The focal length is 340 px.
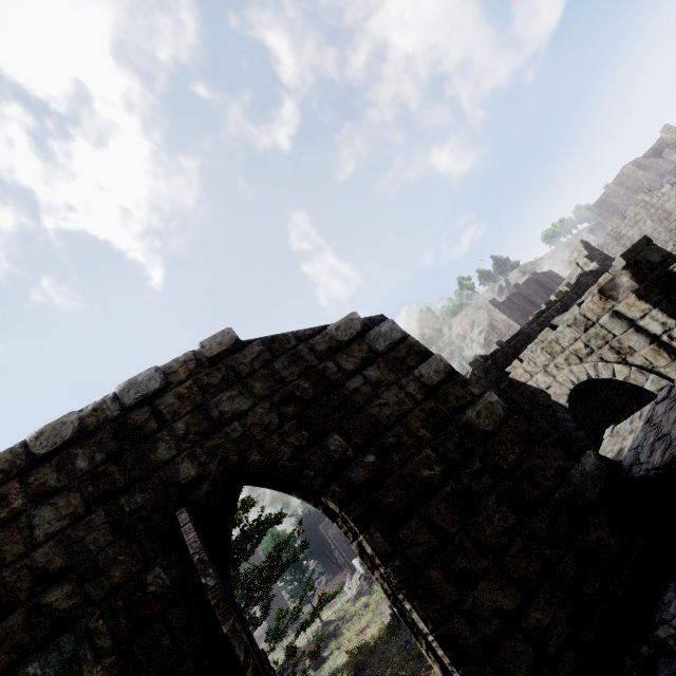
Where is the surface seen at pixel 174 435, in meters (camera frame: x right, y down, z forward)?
(-2.20, 1.32, 4.57)

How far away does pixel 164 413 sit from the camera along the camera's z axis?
4.73 metres

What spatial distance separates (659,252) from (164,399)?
11.0 meters

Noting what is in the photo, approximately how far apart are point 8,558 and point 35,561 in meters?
0.30

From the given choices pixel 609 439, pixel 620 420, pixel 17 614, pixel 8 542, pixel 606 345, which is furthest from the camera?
pixel 620 420

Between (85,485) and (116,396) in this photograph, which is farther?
(116,396)

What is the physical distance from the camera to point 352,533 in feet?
13.7

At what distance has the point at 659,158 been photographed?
69500 millimetres

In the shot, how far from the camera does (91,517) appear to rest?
4.02m

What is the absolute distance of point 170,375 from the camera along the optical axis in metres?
5.04

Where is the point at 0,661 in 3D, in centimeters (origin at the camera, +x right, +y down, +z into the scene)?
(-332, 319, 333)

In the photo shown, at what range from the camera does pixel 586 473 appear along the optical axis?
4.46 meters

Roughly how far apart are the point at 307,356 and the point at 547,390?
29.0 ft

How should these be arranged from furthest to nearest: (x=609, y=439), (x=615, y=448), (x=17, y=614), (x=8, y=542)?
1. (x=609, y=439)
2. (x=615, y=448)
3. (x=8, y=542)
4. (x=17, y=614)

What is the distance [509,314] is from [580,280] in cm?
2645

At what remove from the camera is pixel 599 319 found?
812cm

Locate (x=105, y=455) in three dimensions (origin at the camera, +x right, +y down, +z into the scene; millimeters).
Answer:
(-3031, 1533, 4398)

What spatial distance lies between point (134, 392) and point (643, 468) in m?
6.64

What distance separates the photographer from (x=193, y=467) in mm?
4355

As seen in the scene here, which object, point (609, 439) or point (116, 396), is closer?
point (116, 396)

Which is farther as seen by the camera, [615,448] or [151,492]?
[615,448]

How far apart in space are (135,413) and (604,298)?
968cm

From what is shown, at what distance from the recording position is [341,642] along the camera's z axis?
58.4 ft
